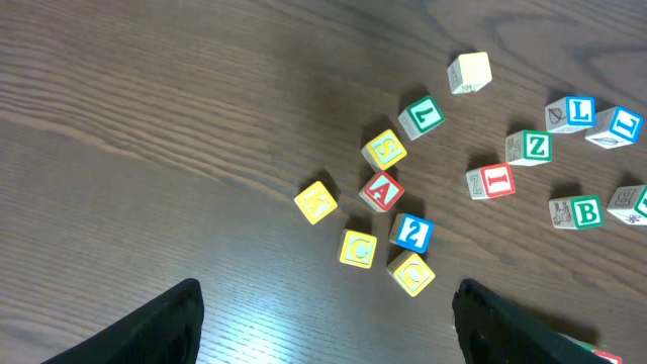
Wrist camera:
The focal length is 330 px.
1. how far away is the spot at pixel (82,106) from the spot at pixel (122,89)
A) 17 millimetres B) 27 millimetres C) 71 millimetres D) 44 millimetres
D)
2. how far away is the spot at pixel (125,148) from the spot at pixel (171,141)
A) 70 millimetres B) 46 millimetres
B)
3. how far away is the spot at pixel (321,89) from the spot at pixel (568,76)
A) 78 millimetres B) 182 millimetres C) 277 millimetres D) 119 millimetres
C)
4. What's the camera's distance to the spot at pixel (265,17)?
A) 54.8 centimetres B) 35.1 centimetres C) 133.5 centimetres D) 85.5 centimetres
B)
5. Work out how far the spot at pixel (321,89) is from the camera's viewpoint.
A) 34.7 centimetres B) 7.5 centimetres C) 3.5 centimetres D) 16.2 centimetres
A)
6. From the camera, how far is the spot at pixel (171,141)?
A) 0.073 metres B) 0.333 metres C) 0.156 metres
B)
